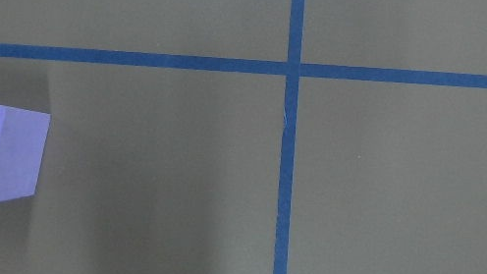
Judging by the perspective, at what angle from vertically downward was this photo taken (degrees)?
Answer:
2 deg
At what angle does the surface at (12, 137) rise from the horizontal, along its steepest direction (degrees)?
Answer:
90 deg
